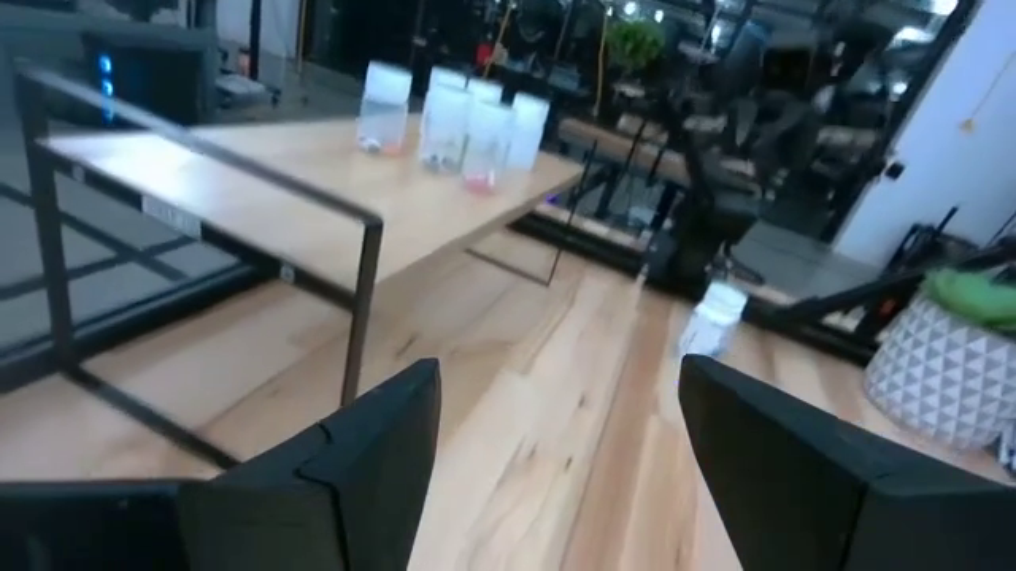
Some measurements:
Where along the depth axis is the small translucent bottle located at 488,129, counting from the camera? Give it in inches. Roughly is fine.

It's about 14 inches away.

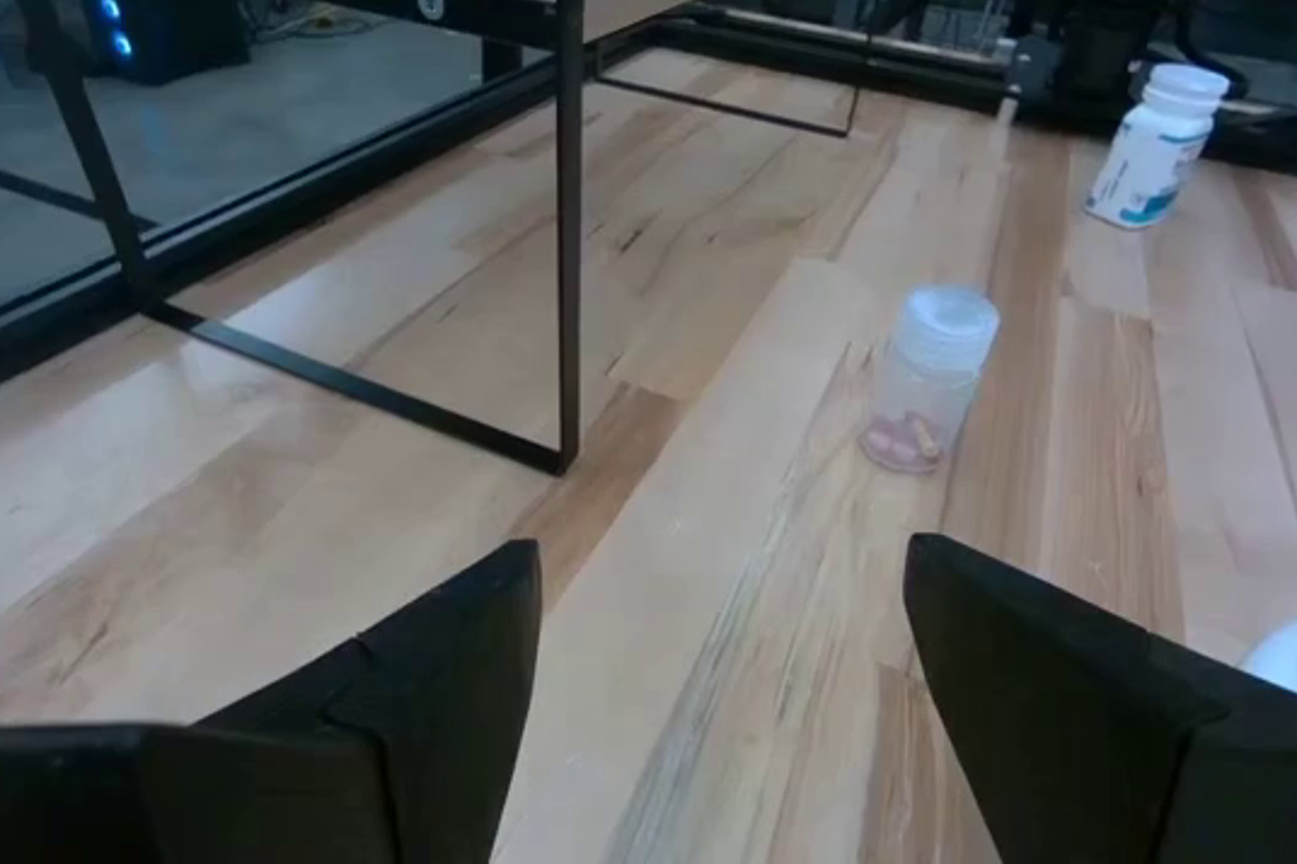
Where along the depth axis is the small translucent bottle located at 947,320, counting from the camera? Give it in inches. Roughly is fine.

It's about 10 inches away.

